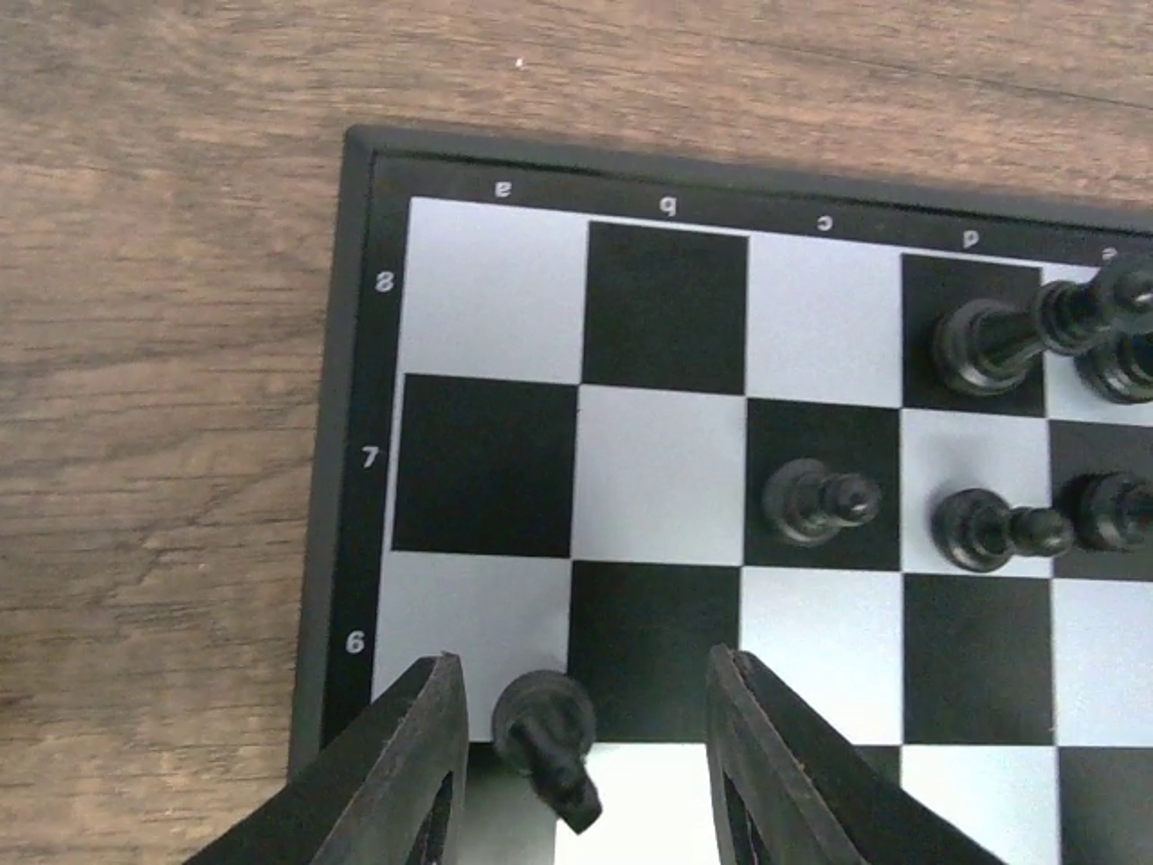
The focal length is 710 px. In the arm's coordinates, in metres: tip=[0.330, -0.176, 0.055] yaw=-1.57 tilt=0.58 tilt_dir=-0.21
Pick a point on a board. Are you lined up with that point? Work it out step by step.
Board: pixel (582, 343)
Spot straight below the gripper: (564, 658)
Error right in the picture: about 0.004 m
Error up in the picture: about 0.057 m
Picture right, in the arm's axes = (cos(yaw), sin(yaw)) = (cos(-1.57), sin(-1.57)) = (0.001, -1.000)
Picture up, in the arm's axes = (-sin(yaw), cos(yaw)) = (1.000, 0.001)
Move = error right * picture right + error up * picture up = 0.004 * (0.001, -1.000) + 0.057 * (1.000, 0.001) = (0.057, -0.004) m
Target = tip + move = (0.330, -0.176) + (0.057, -0.004) = (0.387, -0.180) m
Distance to move = sqrt(0.057^2 + (-0.004)^2) = 0.057 m
Lined up (within 0.02 m)? 0.057 >= 0.02, so no
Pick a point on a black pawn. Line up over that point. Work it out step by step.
Black pawn: pixel (811, 503)
Spot straight below the gripper: (564, 658)
Error right in the picture: about 0.042 m
Error up in the picture: about 0.026 m
Picture right, in the arm's axes = (cos(yaw), sin(yaw)) = (cos(-1.57), sin(-1.57)) = (0.001, -1.000)
Picture up, in the arm's axes = (-sin(yaw), cos(yaw)) = (1.000, 0.001)
Move = error right * picture right + error up * picture up = 0.042 * (0.001, -1.000) + 0.026 * (1.000, 0.001) = (0.026, -0.042) m
Target = tip + move = (0.330, -0.176) + (0.026, -0.042) = (0.356, -0.218) m
Distance to move = sqrt(0.026^2 + (-0.042)^2) = 0.049 m
Lined up to begin with (within 0.02 m)? 0.049 >= 0.02, so no
